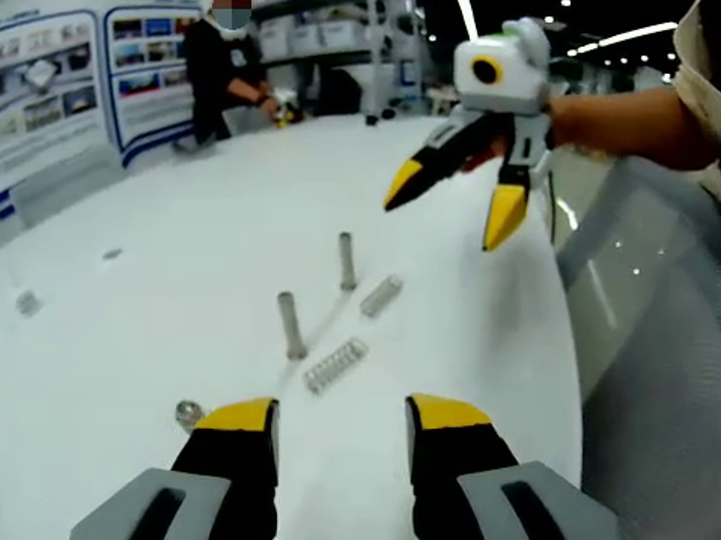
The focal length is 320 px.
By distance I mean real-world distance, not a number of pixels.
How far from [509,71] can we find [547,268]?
0.723 ft

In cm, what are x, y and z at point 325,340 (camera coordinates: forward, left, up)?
(25.3, 2.7, -5.7)

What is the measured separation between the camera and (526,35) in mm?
175

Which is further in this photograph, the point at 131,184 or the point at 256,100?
the point at 256,100

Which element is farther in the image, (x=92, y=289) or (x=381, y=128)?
(x=381, y=128)

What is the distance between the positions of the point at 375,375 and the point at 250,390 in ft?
0.298

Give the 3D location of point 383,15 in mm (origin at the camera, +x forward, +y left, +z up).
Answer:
(2231, -262, 2297)

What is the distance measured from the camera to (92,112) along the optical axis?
131.0 cm

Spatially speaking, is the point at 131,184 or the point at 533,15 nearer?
the point at 131,184

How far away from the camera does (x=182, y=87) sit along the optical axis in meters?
1.919

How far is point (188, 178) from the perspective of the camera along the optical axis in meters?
0.729

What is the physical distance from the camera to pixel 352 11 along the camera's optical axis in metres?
2.871

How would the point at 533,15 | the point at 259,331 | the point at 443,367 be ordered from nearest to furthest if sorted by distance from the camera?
the point at 443,367 → the point at 259,331 → the point at 533,15

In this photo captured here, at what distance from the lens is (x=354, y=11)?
287.0 cm

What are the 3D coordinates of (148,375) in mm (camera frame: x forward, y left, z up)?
(210, 171, -90)

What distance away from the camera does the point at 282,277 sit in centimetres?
33.0

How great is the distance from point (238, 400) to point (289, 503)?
0.086 metres

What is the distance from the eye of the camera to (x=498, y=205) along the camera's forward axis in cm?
18.7

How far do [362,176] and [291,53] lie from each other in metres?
2.373

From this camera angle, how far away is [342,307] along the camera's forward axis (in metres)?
0.288

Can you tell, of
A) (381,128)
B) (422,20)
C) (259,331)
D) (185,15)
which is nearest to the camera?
(259,331)

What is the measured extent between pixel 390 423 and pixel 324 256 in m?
0.219

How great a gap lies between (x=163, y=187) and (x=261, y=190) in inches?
13.04
